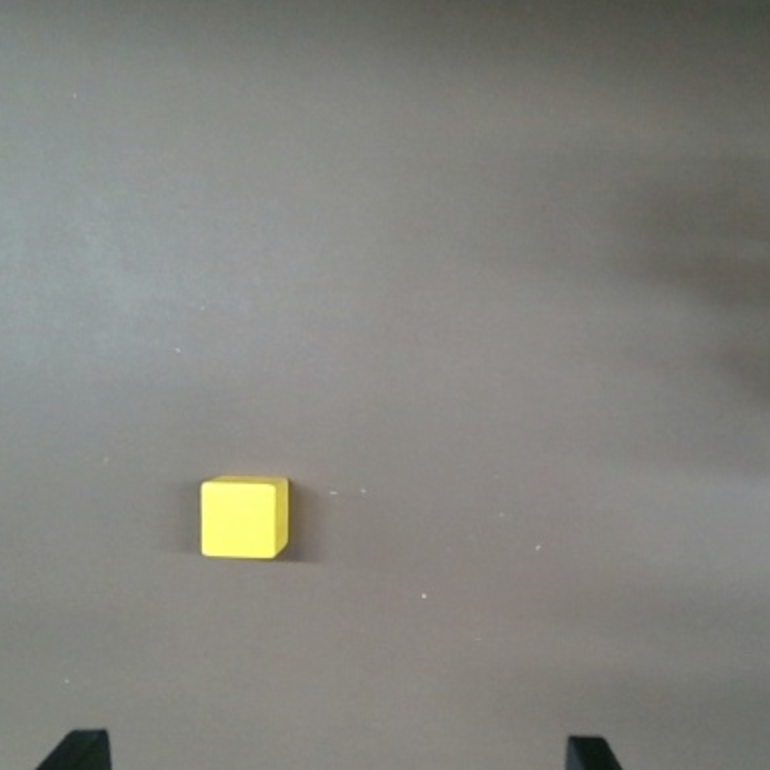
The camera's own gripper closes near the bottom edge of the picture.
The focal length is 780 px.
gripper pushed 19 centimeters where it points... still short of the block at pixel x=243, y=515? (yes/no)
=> yes
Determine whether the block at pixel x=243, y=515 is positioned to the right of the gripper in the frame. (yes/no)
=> no
